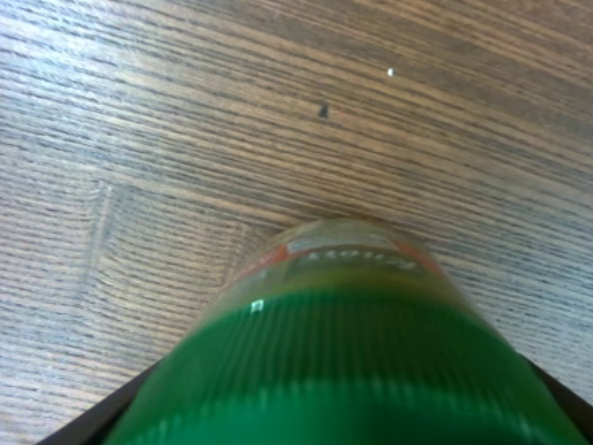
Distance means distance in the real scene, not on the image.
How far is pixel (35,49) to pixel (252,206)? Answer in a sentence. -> The segment joining pixel (35,49) and pixel (252,206) has a length of 0.064 meters.
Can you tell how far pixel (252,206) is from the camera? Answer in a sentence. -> The distance from the camera to pixel (252,206) comes out to 0.122 meters.
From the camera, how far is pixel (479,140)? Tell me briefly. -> From the lens, pixel (479,140) is about 0.118 meters away.
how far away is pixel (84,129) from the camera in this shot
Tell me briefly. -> Pixel (84,129) sits 0.119 meters from the camera.
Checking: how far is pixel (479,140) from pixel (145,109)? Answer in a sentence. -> Pixel (145,109) lies at a distance from pixel (479,140) of about 0.090 meters.
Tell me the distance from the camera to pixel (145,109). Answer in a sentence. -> From where the picture was taken, pixel (145,109) is about 0.118 meters away.
